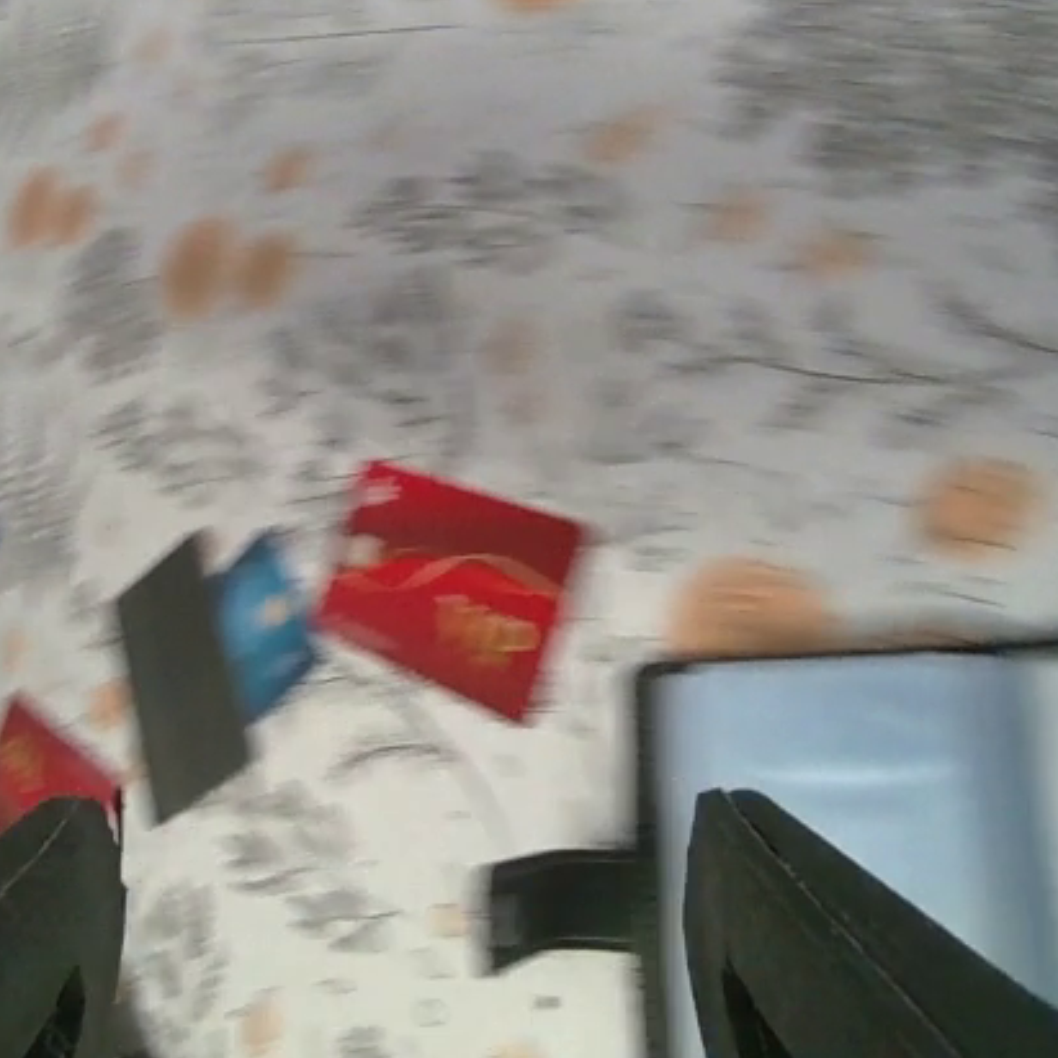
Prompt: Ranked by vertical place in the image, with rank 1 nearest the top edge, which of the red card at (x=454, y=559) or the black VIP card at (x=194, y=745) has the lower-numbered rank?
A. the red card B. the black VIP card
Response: A

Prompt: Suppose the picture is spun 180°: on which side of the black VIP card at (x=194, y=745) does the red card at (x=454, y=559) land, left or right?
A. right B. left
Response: B

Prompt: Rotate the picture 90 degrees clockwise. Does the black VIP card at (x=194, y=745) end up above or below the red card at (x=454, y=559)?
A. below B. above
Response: B

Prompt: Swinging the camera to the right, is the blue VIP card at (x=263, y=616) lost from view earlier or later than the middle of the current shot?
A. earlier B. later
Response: A

